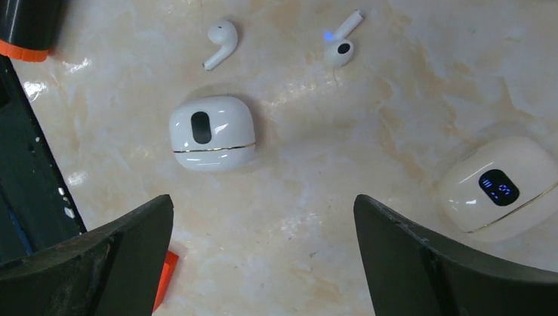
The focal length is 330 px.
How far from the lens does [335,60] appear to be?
0.173 m

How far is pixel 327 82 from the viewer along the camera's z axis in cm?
18.9

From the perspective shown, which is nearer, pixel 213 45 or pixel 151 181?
pixel 213 45

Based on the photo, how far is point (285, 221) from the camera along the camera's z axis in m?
0.216

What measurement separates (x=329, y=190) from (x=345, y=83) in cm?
6.5

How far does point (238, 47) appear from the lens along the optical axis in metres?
0.197

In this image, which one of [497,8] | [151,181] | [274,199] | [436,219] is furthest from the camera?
[151,181]

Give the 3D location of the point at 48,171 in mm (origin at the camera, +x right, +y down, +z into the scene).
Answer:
(-187, 11, 258)

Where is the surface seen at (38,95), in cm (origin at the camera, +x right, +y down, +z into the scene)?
(-18.4, -4.8, 24.4)

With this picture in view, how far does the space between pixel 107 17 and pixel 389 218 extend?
0.216m

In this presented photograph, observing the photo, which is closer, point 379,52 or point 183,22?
point 379,52

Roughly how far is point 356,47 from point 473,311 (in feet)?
0.484

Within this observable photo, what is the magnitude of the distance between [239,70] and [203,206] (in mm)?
97

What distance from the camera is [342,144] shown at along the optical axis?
195 mm

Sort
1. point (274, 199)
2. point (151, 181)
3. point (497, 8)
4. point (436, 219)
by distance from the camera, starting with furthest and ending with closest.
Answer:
point (151, 181) → point (274, 199) → point (436, 219) → point (497, 8)

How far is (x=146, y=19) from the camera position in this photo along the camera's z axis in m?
0.207

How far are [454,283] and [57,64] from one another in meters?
0.274

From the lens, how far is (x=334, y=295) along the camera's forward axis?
220 millimetres

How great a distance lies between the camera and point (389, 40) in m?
0.176

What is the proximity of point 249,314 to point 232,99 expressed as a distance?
0.520 ft

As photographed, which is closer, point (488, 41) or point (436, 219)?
point (488, 41)

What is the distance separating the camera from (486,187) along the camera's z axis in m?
0.159

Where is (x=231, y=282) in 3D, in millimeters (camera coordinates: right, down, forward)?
(-35, 91, 239)
